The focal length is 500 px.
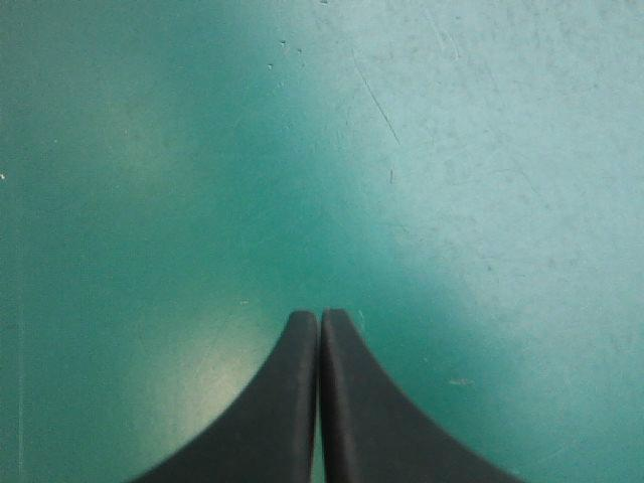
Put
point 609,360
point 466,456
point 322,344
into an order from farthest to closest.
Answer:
1. point 609,360
2. point 322,344
3. point 466,456

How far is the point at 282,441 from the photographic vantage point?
6.7 cm

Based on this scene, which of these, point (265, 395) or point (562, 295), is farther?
point (562, 295)

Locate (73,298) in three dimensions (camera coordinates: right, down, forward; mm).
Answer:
(-128, 42, 263)

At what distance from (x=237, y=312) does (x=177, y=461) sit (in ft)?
0.603

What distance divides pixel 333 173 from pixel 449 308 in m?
0.083

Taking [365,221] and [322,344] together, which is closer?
[322,344]

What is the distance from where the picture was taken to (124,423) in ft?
0.811

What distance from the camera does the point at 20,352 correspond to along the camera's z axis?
265 mm

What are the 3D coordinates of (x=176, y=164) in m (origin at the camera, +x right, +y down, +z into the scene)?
(-0.074, -0.028, 0.261)

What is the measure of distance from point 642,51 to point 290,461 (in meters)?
0.242

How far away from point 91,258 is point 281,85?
0.442 ft

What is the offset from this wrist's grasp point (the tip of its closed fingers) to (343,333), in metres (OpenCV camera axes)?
(0.004, -0.008, -0.017)

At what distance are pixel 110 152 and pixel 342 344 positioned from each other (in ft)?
0.710

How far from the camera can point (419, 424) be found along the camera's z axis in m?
0.072

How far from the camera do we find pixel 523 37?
23.4 centimetres

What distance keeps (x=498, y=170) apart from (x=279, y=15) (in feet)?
0.449

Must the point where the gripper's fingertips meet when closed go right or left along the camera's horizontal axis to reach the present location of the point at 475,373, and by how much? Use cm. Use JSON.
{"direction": "right", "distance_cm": 6.7}

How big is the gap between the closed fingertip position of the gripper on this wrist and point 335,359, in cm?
2.8

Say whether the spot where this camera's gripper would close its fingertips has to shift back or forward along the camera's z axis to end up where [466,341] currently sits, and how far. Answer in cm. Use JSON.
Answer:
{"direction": "forward", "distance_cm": 10.1}

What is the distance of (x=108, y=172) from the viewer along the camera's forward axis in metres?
0.268

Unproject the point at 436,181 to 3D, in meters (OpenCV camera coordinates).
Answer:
(0.055, -0.017, 0.233)

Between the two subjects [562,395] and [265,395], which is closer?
[265,395]

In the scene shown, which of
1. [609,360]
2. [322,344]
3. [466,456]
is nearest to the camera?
[466,456]

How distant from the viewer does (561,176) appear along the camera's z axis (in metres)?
0.223

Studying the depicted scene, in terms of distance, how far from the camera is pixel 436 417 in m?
0.220

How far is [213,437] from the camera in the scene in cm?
6.8
